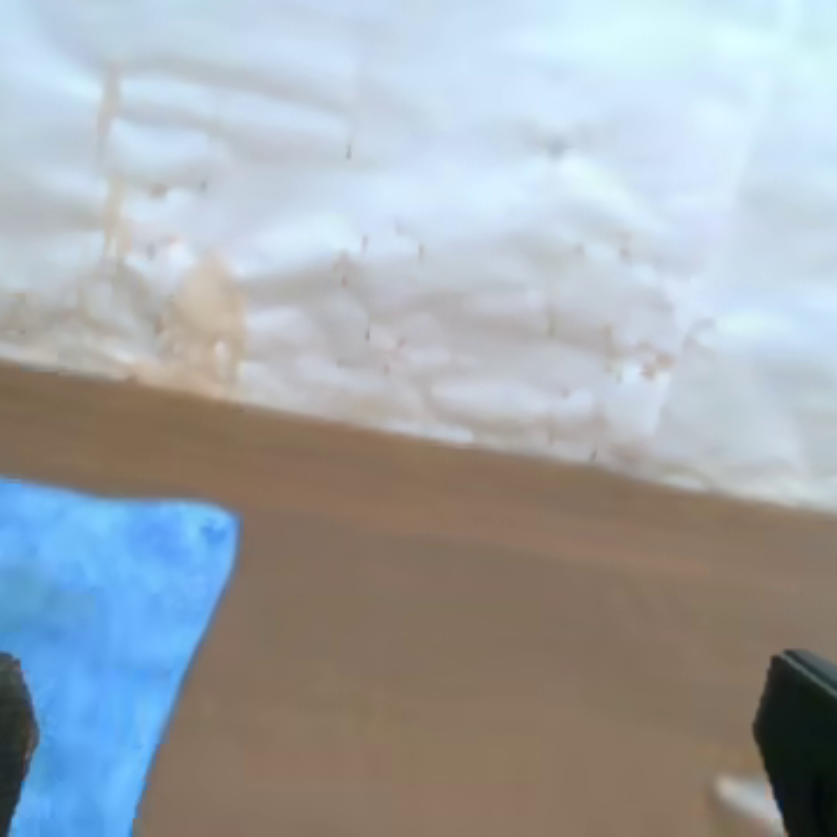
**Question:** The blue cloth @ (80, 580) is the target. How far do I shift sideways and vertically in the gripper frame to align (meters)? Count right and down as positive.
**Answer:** [-0.172, 0.177]

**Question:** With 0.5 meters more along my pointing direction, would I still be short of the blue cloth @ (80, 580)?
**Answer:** no

